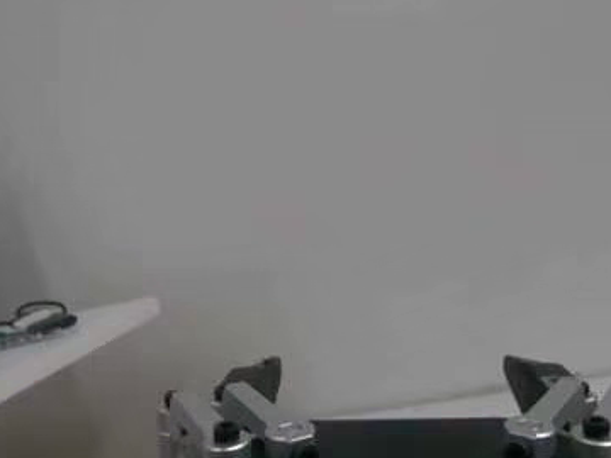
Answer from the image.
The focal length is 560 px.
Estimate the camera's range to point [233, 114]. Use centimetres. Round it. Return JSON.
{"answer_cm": 69}
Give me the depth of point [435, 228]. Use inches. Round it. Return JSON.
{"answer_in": 25}
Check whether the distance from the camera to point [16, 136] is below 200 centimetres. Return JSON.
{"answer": true}
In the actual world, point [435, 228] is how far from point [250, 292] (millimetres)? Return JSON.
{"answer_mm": 248}
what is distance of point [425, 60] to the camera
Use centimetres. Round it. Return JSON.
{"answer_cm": 61}
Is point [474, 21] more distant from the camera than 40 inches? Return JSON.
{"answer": false}
